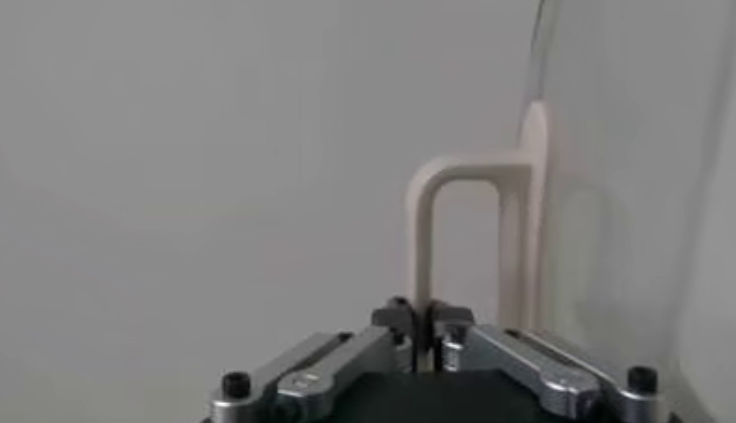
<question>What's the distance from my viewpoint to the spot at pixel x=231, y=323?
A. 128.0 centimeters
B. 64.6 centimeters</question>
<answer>B</answer>
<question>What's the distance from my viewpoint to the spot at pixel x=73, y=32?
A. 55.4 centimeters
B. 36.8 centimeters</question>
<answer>A</answer>
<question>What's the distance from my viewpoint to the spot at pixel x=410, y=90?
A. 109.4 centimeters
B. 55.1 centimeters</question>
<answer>B</answer>
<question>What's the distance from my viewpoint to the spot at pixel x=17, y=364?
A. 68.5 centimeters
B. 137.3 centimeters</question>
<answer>A</answer>
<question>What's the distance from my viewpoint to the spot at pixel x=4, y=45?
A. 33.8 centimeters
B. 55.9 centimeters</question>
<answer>B</answer>
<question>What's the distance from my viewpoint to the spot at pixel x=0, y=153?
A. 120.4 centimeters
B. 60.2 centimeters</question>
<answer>B</answer>
